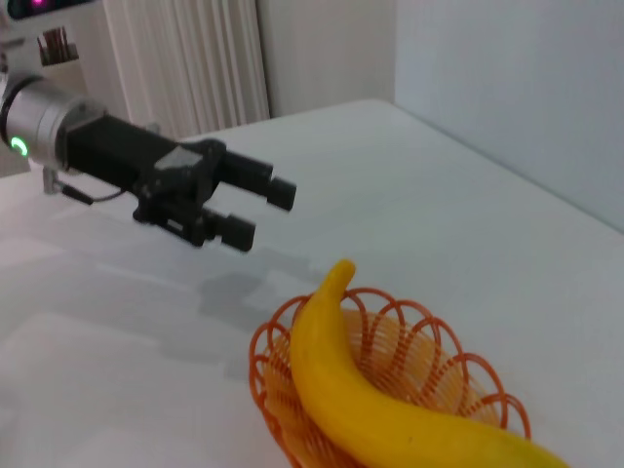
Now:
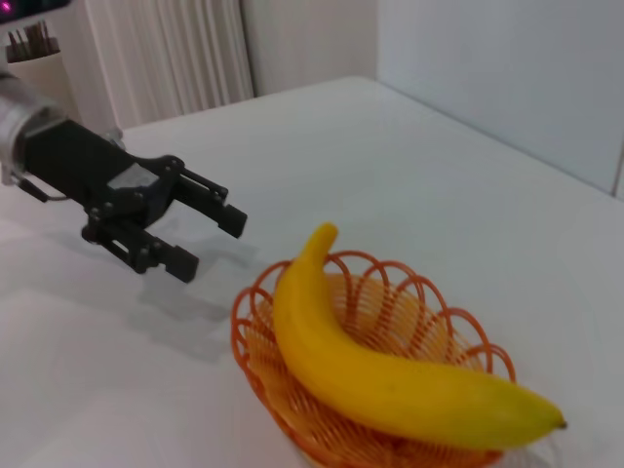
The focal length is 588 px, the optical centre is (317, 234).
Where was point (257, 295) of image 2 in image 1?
[275, 330]
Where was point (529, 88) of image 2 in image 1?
[548, 124]
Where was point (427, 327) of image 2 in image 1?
[442, 370]
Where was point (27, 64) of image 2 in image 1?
[50, 69]
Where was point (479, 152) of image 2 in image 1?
[495, 184]
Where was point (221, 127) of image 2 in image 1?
[239, 148]
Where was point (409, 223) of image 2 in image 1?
[424, 257]
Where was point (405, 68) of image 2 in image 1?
[423, 95]
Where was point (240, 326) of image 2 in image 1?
[258, 362]
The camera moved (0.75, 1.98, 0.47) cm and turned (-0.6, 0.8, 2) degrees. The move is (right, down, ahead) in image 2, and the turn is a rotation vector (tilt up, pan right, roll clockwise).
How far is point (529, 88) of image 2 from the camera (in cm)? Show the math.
Same point in image 1: (548, 124)
Lens distortion: small
Corrected for the turn = (548, 124) rotated by (0.6, -0.8, -2) degrees = (535, 110)
Disparity in y = 110 - 88 = 22 px
Pixels from centre = 110 - 234 = -124 px
Depth = (focal length * move down - pixels from centre * move ahead) / disparity = (588 * 1.98 - (-124) * 0.47) / 22 = (1164.24 - (-58.28)) / 22 = 1222.52 / 22 = 55.6 cm
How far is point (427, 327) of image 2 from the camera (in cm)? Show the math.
Same point in image 1: (442, 370)
Lens distortion: small
Corrected for the turn = (442, 370) rotated by (0.6, -0.8, -2) degrees = (438, 359)
Disparity in y = 359 - 327 = 32 px
Pixels from centre = 359 - 234 = 125 px
Depth = (focal length * move down - pixels from centre * move ahead) / disparity = (588 * 1.98 - 125 * 0.47) / 32 = (1164.24 - 58.75) / 32 = 1105.49 / 32 = 34.5 cm
